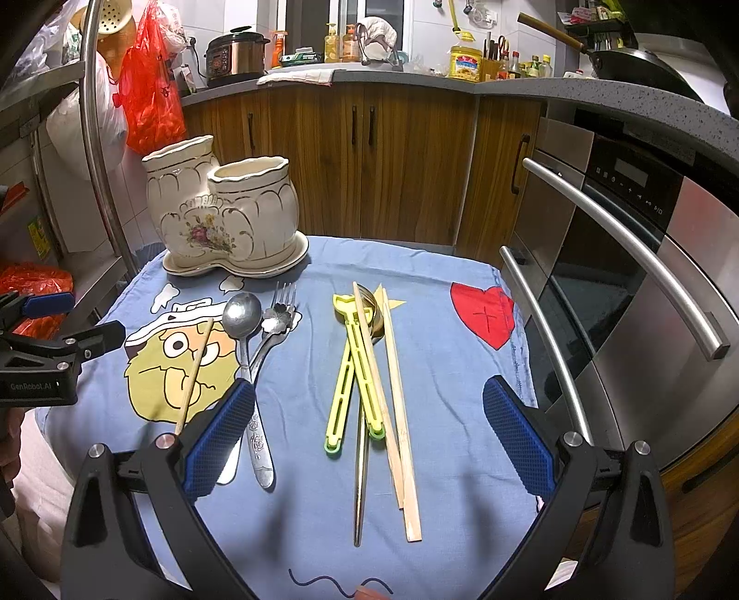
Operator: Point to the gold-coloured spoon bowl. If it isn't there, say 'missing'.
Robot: (378, 329)
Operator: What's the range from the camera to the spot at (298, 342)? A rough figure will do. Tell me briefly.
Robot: Around 23 centimeters.
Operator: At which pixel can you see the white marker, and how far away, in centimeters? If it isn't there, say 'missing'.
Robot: missing
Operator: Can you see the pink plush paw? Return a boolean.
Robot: false
